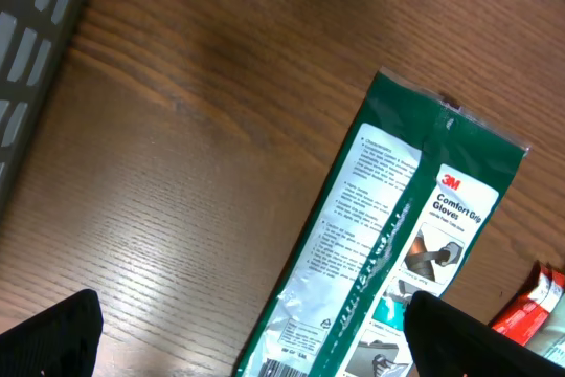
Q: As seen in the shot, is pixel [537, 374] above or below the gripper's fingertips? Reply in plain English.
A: In the shot, pixel [537, 374] is below the gripper's fingertips.
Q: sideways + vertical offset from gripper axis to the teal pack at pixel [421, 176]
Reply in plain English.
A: The alignment correction needed for the teal pack at pixel [421, 176] in gripper coordinates is 0.129 m to the right and 0.031 m down.
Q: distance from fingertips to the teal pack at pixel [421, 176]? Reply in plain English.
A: Right now, the teal pack at pixel [421, 176] is 0.210 m from the gripper tips.
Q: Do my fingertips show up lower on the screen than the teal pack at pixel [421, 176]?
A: Yes.
